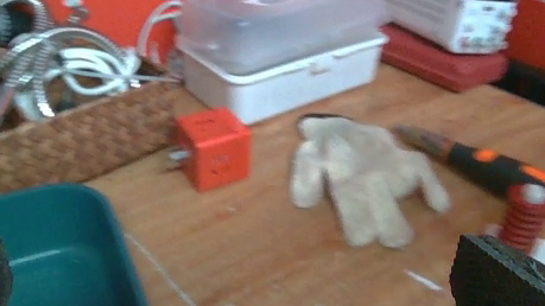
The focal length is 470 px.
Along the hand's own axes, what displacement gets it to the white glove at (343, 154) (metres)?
0.12 m to the right, 0.20 m down and 0.34 m forward
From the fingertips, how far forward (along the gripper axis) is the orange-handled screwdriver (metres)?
0.31 m
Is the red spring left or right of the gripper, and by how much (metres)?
0.23 m to the right
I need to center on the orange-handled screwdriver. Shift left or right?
right
